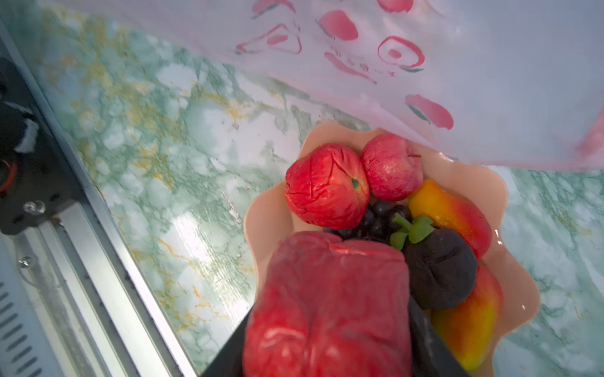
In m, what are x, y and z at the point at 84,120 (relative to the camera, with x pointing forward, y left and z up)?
(0.298, 0.251, 0.075)

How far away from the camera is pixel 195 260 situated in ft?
0.854

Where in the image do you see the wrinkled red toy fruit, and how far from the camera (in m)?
(327, 315), 0.066 m

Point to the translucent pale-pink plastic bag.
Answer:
(480,67)

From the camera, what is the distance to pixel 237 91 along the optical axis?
11.83 inches

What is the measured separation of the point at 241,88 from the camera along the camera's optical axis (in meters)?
0.301

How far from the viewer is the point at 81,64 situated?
315 mm

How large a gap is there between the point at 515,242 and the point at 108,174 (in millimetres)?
474

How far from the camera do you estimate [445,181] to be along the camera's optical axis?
223 mm

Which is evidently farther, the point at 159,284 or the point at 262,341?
the point at 159,284

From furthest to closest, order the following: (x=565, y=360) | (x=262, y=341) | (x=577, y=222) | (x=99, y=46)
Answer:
(x=99, y=46), (x=577, y=222), (x=565, y=360), (x=262, y=341)

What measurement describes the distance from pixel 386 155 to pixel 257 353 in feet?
0.528

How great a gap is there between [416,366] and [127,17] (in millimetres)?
458

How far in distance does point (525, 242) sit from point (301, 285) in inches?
12.43

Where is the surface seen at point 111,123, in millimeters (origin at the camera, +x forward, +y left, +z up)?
(297, 222, 73)

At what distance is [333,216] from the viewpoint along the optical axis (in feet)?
0.566

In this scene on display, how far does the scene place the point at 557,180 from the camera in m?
0.256

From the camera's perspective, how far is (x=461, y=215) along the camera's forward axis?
19.0 cm

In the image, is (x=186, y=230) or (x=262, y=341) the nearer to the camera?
(x=262, y=341)
